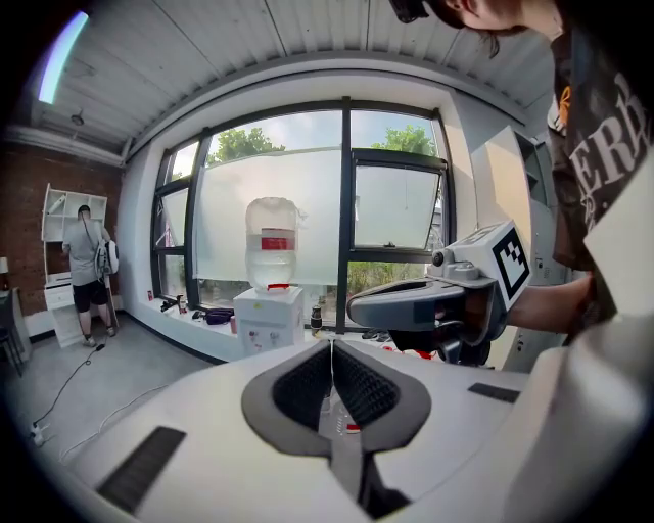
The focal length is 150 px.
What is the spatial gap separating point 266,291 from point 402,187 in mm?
1320

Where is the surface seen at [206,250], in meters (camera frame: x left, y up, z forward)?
(1.341, 0.151, 1.414)

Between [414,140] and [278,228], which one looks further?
[414,140]

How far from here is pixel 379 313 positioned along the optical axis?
0.425 feet

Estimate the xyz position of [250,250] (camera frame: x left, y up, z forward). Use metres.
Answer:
(0.382, 0.067, 0.693)

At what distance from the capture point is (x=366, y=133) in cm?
114.7

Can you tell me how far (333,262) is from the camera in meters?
1.277

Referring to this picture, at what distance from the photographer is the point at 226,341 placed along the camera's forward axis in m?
1.075

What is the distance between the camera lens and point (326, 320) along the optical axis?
1345 millimetres

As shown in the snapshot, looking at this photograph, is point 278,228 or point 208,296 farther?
point 208,296

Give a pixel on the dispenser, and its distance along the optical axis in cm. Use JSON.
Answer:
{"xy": [271, 312], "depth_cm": 66.6}

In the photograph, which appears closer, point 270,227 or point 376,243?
point 270,227

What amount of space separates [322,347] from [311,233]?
1243 millimetres

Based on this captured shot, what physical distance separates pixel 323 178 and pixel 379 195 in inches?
19.92

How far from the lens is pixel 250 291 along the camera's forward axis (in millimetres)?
788

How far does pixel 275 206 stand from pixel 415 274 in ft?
4.054

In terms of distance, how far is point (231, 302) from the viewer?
1458 millimetres

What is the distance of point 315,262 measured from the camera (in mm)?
1299
